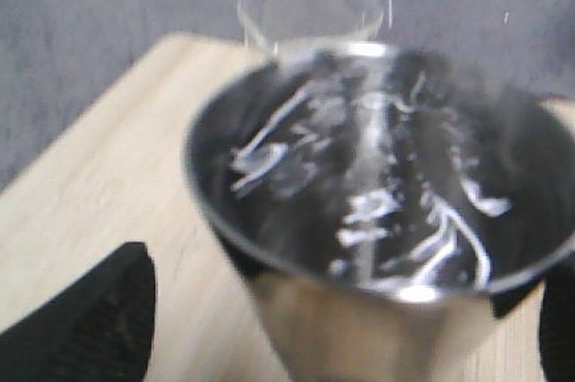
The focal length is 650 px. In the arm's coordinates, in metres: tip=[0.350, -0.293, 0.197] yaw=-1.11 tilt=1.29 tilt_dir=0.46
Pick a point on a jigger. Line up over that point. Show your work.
Jigger: pixel (389, 195)
Going straight down, the gripper lands at: (351, 291)
Gap right in the image ≈ 0.005 m
Gap up in the image ≈ 0.006 m
Image right, in the arm's axes = (cos(yaw), sin(yaw)) = (cos(-1.11), sin(-1.11)) = (0.445, -0.896)
Image up, in the arm's axes = (-sin(yaw), cos(yaw)) = (0.896, 0.445)
Move = gap right · image right + gap up · image up = 0.005 · (0.445, -0.896) + 0.006 · (0.896, 0.445) = (0.008, -0.002) m
Goal = tip + move = (0.350, -0.293) + (0.008, -0.002) = (0.358, -0.295) m
Distance to move = √(0.008² + (-0.002)²) = 0.008 m
Lined up to begin with (within 0.02 m)? 0.008 < 0.02, so yes
